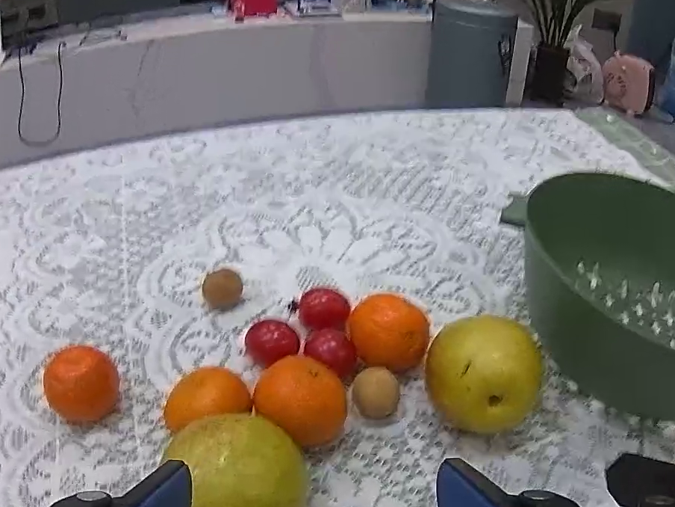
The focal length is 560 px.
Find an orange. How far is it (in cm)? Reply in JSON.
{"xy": [299, 392], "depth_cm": 26.9}
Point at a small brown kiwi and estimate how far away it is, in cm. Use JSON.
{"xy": [374, 389], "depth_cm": 29.4}
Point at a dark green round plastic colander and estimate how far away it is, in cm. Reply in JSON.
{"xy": [647, 295], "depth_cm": 38.0}
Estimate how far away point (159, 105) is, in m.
1.483
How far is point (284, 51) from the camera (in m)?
1.478
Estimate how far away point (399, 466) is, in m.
0.282
